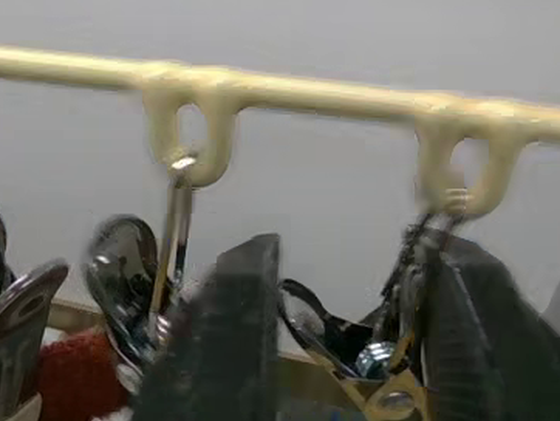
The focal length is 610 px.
the spot at pixel (x=432, y=398) depth estimate: 0.09 m
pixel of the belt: not in frame
depth reading for the end clip at pixel (x=392, y=398): 0.10 m
